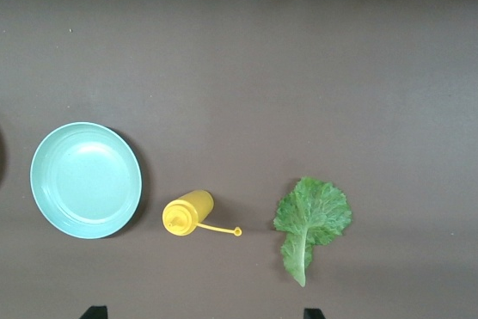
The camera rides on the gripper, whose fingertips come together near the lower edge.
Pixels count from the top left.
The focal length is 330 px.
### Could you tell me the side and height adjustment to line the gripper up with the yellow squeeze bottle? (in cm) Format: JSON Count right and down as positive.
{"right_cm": -4.3, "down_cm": -0.7}

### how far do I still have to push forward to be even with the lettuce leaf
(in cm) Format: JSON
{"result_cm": 37.2}

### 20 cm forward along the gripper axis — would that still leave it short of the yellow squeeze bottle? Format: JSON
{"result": true}

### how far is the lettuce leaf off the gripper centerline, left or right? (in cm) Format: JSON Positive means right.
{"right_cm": 14.7}

